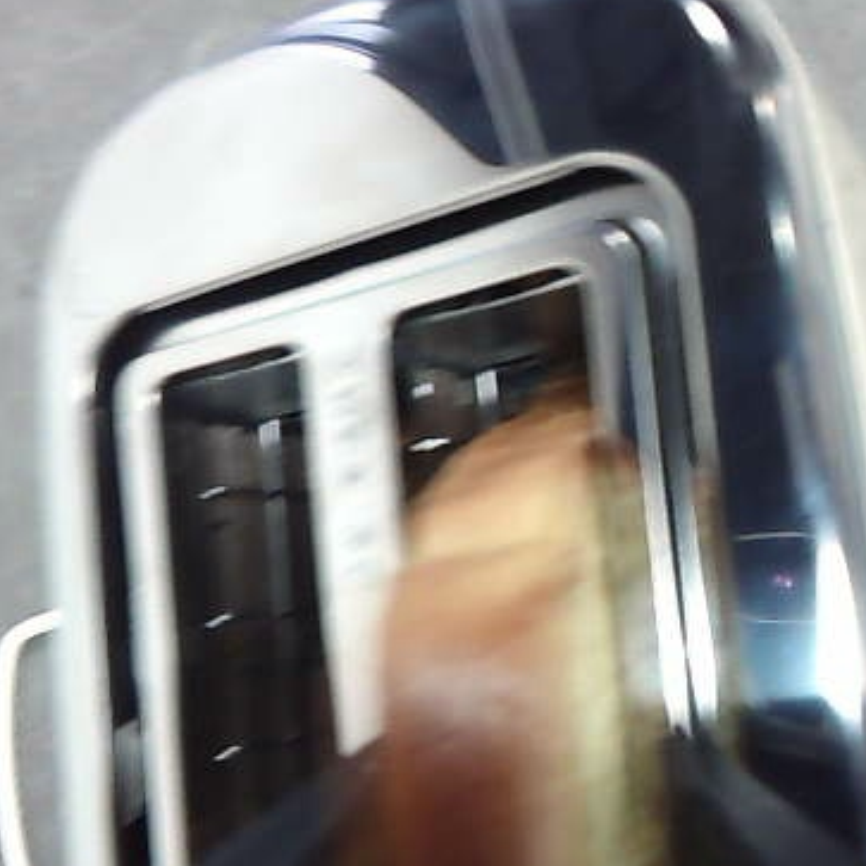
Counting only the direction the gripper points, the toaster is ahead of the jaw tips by 61 millimetres.
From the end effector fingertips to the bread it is 17 millimetres.
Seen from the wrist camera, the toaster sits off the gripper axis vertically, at 65 millimetres up.
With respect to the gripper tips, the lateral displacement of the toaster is 9 millimetres to the left.
